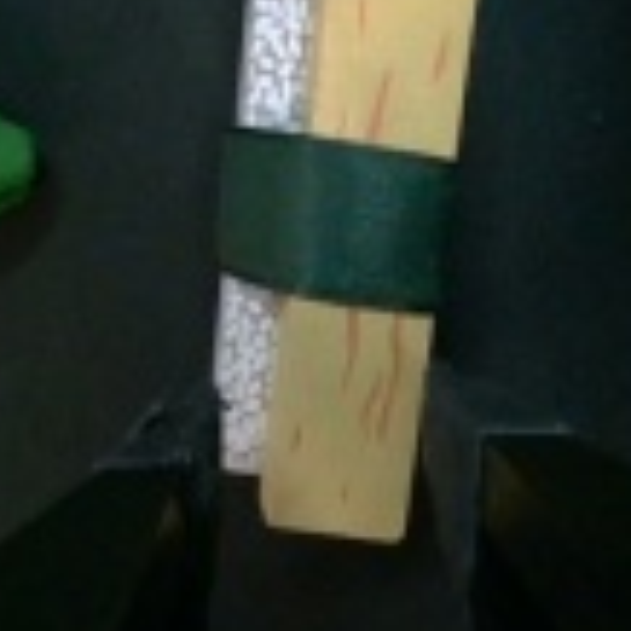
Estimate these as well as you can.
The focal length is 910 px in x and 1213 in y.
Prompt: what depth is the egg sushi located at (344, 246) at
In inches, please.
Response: about 6.1 in

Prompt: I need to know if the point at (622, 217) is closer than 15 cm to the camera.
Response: no

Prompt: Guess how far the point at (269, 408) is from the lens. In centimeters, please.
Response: about 16.3 cm

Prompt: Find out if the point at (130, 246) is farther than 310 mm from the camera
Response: no

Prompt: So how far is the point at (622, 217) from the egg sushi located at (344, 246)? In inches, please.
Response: about 2.6 in

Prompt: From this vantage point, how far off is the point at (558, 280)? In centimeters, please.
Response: about 19.0 cm

